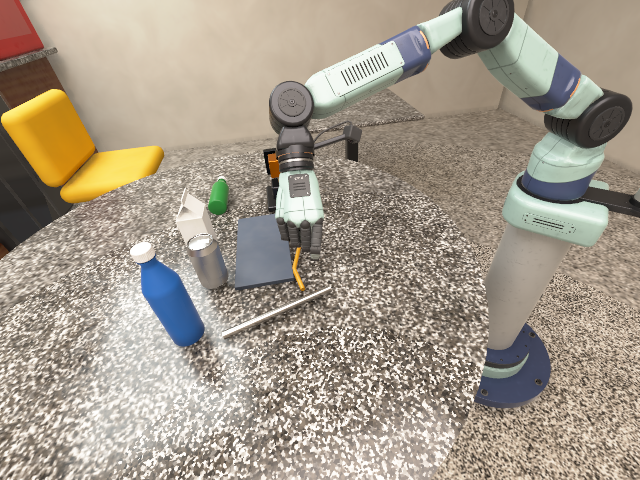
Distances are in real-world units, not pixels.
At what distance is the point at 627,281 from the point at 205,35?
3.414m

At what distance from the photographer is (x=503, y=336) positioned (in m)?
1.125

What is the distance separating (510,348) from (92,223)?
149.5cm

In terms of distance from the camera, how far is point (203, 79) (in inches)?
114.02

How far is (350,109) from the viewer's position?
1.949 metres

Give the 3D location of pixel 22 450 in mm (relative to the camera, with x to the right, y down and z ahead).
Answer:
(-442, 313, 462)

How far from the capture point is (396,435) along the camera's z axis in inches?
17.54

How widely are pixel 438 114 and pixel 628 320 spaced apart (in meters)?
2.757

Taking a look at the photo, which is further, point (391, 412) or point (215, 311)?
point (215, 311)

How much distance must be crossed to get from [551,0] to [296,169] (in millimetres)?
3707

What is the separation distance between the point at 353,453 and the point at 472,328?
0.994ft

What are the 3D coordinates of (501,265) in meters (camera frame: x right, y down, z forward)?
(0.576, 0.081, 0.986)

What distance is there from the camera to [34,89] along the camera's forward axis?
2.315 meters

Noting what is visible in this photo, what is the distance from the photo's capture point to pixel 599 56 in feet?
8.063

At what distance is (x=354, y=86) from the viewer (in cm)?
50.9

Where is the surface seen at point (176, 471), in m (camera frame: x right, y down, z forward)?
(-0.198, 0.320, 0.429)

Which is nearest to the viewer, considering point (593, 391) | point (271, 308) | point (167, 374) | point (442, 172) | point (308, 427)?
point (308, 427)

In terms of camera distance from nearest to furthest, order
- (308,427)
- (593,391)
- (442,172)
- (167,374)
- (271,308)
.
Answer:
(308,427) → (167,374) → (271,308) → (593,391) → (442,172)

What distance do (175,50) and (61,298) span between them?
2.792 m

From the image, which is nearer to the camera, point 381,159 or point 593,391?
point 593,391

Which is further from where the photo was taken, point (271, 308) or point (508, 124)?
point (508, 124)

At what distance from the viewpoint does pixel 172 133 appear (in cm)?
314.5

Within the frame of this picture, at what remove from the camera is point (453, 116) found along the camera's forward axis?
3.493 metres
